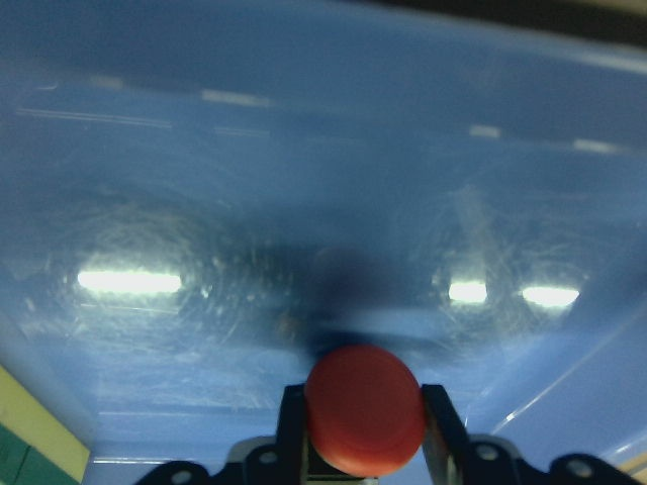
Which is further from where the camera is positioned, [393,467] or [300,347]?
[300,347]

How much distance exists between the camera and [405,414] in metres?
0.136

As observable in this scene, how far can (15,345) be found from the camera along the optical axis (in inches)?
5.89

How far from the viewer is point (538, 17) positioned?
8.2 cm

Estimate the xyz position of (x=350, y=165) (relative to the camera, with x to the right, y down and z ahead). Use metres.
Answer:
(0.005, -0.017, 0.105)

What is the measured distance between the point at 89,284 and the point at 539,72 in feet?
0.405

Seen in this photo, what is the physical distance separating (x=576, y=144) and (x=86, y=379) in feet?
0.568

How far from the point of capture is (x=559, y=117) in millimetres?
97

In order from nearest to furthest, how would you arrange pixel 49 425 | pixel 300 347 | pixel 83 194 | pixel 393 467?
pixel 83 194, pixel 393 467, pixel 300 347, pixel 49 425

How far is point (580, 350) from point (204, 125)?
0.155m

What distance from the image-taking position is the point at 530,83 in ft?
0.298

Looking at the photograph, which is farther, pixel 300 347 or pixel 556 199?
pixel 300 347

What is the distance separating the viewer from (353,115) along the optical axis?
3.74 inches

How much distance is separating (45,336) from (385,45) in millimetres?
135

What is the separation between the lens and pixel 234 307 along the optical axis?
0.470 ft

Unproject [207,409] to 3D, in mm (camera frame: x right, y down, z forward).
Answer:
(-50, 71, 196)

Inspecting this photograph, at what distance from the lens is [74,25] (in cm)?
7.8
